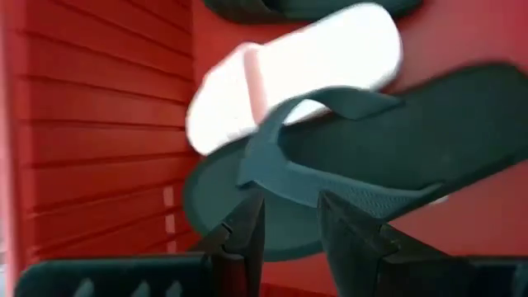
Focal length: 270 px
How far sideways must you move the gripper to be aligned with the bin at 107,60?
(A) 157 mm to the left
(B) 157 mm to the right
(A) 157 mm to the left

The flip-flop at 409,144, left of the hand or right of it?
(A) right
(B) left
(A) right

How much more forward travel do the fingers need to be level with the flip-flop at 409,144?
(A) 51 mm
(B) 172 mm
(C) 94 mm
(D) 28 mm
(C) 94 mm

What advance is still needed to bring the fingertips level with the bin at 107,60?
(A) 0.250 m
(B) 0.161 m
(B) 0.161 m

